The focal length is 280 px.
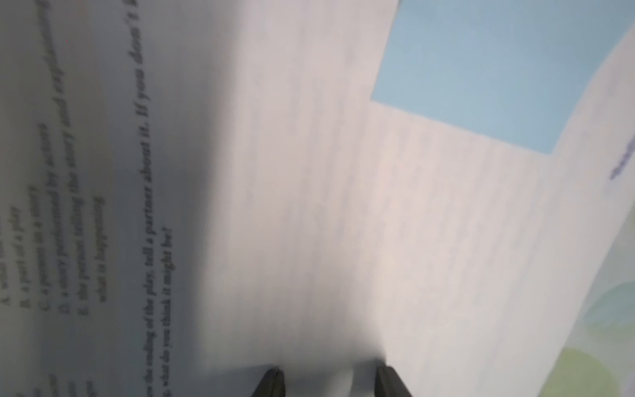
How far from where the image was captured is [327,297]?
3.38 inches

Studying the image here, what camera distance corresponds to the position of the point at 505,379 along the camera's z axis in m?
0.096

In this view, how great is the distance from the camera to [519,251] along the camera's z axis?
8.2 centimetres

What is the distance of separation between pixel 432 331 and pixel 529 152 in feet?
0.197

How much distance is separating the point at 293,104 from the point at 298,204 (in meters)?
0.025

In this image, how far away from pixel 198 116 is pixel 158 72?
0.013m

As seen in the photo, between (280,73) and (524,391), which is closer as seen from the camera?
(280,73)

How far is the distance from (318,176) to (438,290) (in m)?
0.052

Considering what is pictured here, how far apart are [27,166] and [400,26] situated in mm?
101

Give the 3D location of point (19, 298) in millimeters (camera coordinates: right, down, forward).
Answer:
(-90, 28, 88)

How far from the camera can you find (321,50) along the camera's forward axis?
0.066 metres

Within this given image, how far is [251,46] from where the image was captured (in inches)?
2.64

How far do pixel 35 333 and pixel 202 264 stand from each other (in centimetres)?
6.0

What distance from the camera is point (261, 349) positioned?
0.303ft

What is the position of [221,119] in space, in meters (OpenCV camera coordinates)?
(-0.024, -0.019, 0.072)

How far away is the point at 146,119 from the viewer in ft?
0.240

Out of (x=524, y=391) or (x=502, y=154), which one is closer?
(x=502, y=154)

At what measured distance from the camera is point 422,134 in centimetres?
7.1

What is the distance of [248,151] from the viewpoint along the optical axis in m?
0.074

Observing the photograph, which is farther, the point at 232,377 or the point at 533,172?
the point at 232,377

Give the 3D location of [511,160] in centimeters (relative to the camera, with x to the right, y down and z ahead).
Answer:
(5.4, -1.0, 7.4)
